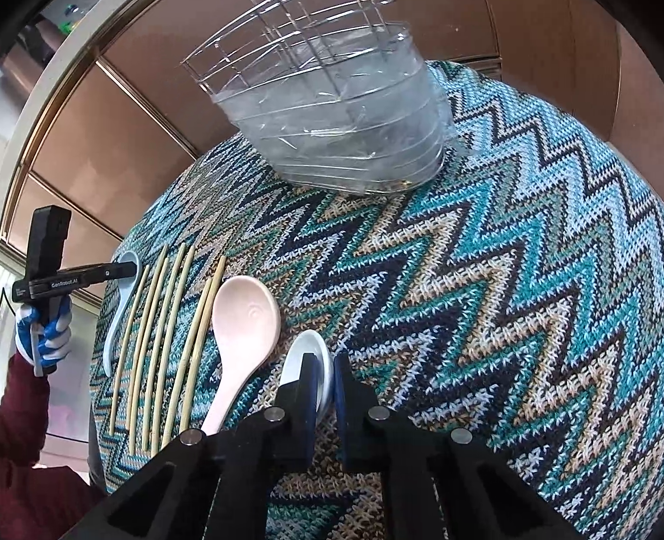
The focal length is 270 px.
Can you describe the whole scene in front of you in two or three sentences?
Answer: I see a surface covered with a zigzag-patterned cloth in teal, black, beige and white, holding a wire basket with a clear plastic lining, some thin wooden sticks and a few spoons. My black gripper jaws reach in from the bottom, close to a white spoon. At the left, a gloved hand in a dark red sleeve holds another black device.
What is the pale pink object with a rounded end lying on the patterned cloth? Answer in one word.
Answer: Spoon
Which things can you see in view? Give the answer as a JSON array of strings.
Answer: ["wire basket with clear plastic lining", "pink spoon", "white spoon", "light blue spoon", "chopsticks", "zigzag-patterned cloth", "black gripper jaws", "gloved hand", "black handheld device"]
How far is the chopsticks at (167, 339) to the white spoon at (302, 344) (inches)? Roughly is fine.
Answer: 5 in
